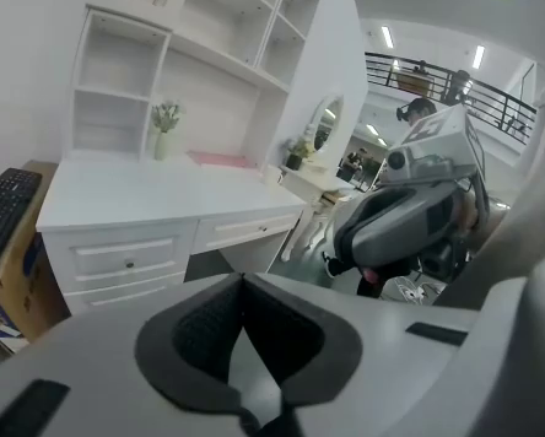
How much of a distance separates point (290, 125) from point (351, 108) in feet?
3.601

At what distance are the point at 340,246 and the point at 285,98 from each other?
3.288ft

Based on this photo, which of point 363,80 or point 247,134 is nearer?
point 247,134

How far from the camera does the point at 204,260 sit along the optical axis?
4.298 ft

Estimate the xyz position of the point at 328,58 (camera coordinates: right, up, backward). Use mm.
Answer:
(507, 1259, -1152)

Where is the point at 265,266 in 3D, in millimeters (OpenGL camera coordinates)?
(-38, -304, -1170)

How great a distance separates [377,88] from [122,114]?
4.433 meters

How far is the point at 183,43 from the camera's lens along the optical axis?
1.442ft

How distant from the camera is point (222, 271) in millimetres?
1311

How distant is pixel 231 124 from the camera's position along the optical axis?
3.152 feet

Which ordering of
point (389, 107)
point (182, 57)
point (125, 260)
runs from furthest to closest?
point (389, 107) → point (182, 57) → point (125, 260)

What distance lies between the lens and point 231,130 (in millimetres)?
984

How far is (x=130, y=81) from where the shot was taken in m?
0.481

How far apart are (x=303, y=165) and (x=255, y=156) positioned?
2.029ft

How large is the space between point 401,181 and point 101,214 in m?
0.518

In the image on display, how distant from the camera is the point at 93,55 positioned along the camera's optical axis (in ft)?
1.061

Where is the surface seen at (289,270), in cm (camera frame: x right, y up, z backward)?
(15.5, -47.8, -171.8)

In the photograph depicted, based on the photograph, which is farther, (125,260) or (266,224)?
(266,224)

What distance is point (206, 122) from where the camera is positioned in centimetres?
84.7

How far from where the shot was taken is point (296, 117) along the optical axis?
1296mm

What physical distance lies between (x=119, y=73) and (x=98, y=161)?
0.382 m

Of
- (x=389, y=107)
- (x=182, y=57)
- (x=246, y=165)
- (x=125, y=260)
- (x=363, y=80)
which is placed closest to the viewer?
(x=125, y=260)
